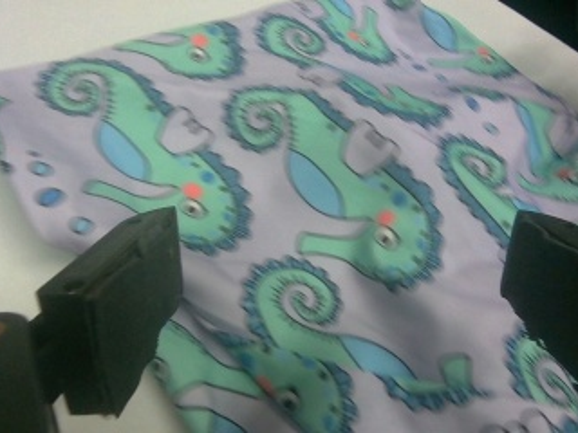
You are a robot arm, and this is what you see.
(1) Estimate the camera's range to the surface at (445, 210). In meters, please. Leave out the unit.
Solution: 0.167
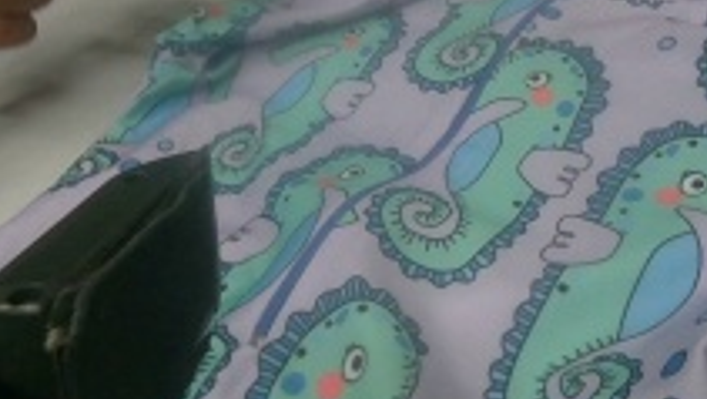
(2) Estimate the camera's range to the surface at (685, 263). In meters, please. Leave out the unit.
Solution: 0.198
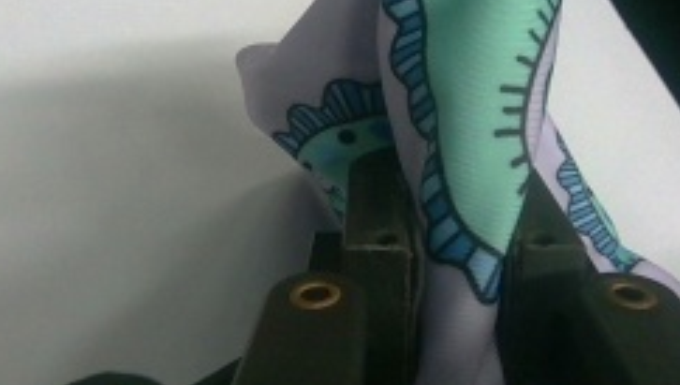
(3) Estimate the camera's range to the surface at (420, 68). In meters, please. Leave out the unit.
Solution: 0.083
